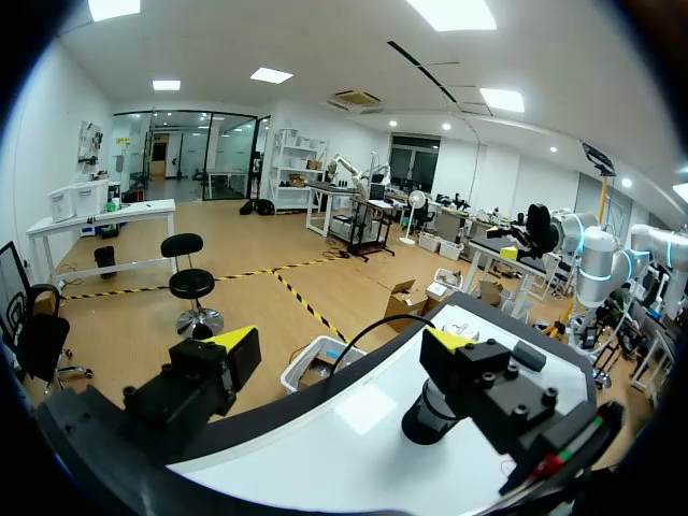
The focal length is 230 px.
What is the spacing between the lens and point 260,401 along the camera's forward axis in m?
0.943

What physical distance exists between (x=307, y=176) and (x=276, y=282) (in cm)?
368.6

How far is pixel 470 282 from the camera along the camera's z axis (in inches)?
64.64

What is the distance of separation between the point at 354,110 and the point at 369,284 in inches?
165.45

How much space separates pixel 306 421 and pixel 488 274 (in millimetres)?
3728

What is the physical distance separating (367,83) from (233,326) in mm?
3781

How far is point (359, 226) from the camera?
3.135 meters

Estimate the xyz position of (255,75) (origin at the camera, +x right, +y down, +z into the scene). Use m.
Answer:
(-1.556, -3.103, 2.893)

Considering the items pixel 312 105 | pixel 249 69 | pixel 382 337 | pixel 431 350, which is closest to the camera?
pixel 431 350

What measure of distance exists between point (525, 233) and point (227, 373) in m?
0.594

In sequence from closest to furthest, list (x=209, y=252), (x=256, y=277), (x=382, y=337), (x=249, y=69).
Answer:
(x=382, y=337) < (x=256, y=277) < (x=209, y=252) < (x=249, y=69)

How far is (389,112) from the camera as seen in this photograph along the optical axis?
407.1 cm

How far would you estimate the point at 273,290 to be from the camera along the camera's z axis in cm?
196.9

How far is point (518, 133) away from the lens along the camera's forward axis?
2694 millimetres

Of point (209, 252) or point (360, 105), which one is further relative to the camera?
point (360, 105)

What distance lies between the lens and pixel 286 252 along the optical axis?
2.842 meters

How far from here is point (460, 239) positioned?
153.44 inches

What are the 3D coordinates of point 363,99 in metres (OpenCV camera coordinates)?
(0.402, -3.000, 3.753)

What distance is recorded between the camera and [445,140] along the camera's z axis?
15.800 ft

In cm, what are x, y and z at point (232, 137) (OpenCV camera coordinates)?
(-297.3, -307.2, 502.6)

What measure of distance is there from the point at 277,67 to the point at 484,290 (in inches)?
163.65

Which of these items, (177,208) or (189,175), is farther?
(189,175)

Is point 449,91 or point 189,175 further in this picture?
point 189,175
